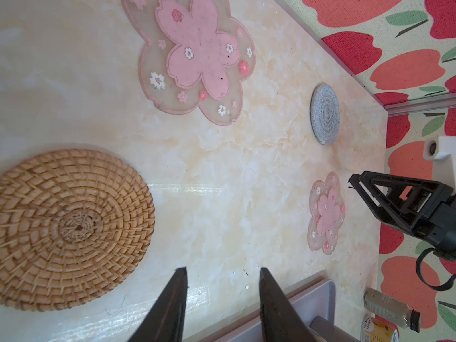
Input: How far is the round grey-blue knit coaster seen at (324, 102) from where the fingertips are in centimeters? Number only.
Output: 35.9
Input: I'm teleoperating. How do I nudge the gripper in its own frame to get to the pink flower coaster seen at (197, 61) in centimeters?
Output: left 2.3; up 9.1; forward 16.2
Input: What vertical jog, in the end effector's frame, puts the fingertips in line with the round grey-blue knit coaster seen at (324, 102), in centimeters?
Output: up 2.9
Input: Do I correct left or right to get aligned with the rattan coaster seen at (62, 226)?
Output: left
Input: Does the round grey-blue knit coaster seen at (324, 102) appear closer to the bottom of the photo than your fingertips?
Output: no
